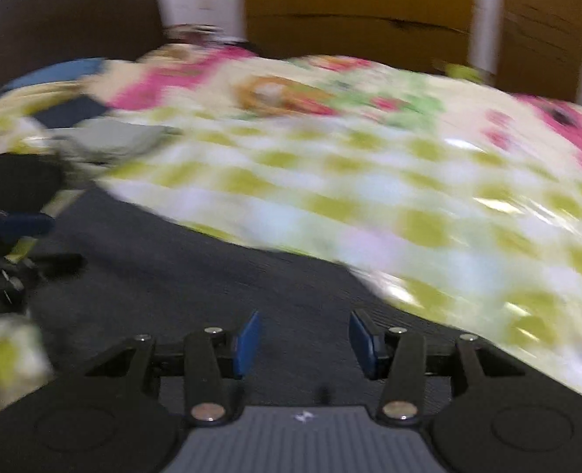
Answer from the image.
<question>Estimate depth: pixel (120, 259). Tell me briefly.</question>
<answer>0.237 meters.</answer>
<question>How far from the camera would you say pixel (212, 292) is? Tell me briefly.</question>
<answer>0.221 meters.</answer>
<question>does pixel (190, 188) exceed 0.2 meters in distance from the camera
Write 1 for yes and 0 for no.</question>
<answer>1</answer>
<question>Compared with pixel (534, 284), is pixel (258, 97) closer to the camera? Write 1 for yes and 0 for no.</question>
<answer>0</answer>
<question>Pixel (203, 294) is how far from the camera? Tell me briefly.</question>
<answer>I'd say 0.221 meters.</answer>
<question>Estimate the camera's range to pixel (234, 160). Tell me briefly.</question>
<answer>Its depth is about 0.430 meters.</answer>
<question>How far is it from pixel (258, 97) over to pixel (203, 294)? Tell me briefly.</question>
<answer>About 0.626 meters, straight-line.</answer>
